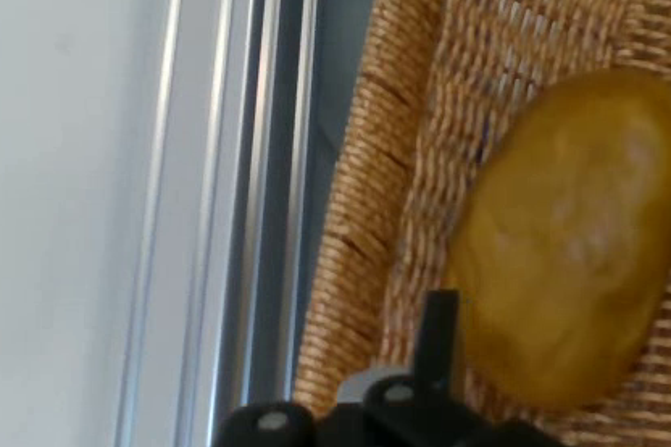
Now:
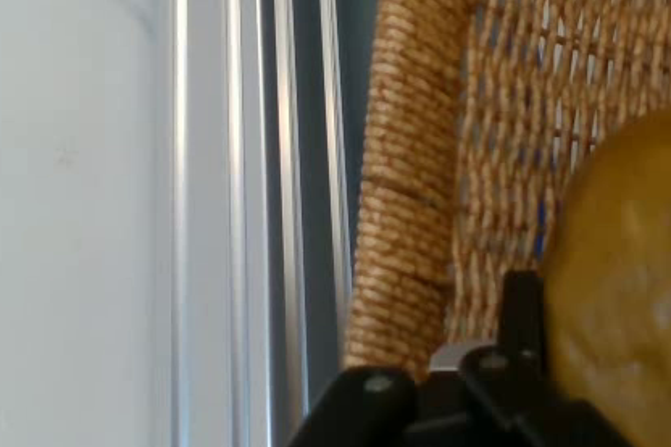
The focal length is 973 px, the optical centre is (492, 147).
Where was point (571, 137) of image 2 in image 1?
[516, 75]
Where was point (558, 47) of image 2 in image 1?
[516, 4]
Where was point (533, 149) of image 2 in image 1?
[486, 78]
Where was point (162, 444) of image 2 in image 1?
[117, 303]
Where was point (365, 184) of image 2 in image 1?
[359, 79]
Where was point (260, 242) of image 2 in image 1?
[231, 141]
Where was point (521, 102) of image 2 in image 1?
[482, 40]
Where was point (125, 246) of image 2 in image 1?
[103, 131]
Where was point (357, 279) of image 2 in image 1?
[343, 148]
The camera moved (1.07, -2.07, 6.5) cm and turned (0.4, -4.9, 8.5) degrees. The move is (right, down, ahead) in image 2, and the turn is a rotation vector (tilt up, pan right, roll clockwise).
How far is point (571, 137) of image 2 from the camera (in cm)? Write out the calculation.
In image 1: (516, 75)
Lens distortion: small
With the camera's turn undone = (516, 75) rotated by (-0.4, 4.9, -8.5) degrees = (589, 72)
Parallax in y = 72 − 137 = -65 px
Pixels from centre = 72 − 147 = -75 px
Depth = (focal length × move down − pixels from centre × move ahead) / parallax = (973 × (-2.07) − (-75) × 6.5) / (-65) = (-2014.11 − (-487.5)) / (-65) = -1526.61 / (-65) = 23.5 cm
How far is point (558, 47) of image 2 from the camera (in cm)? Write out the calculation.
In image 1: (516, 4)
Lens distortion: small
With the camera's turn undone = (516, 4) rotated by (-0.4, 4.9, -8.5) degrees = (578, 2)
Parallax in y = 2 − 47 = -45 px
Pixels from centre = 2 − 147 = -145 px
Depth = (focal length × move down − pixels from centre × move ahead) / parallax = (973 × (-2.07) − (-145) × 6.5) / (-45) = (-2014.11 − (-942.5)) / (-45) = -1071.61 / (-45) = 23.8 cm
